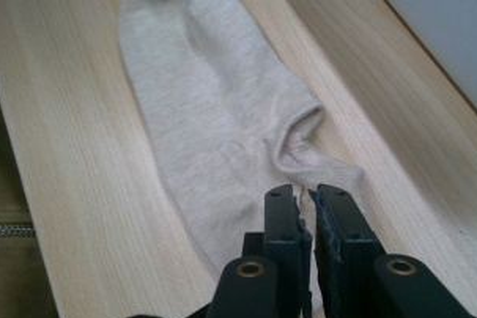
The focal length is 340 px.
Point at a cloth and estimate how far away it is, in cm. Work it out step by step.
Position in the image: (233, 112)
Edges: (153, 151), (294, 74)
Size in pixels = sqrt((294 - 153)**2 + (151 - 74)**2) = 161 px
Physical size ~ 8.4 cm
Distance = focal length * physical size / size in pixels = 340 * 8.4 / 161 = 17.7 cm
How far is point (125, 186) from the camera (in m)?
0.175
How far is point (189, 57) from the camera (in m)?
0.193
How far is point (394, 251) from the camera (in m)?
0.152
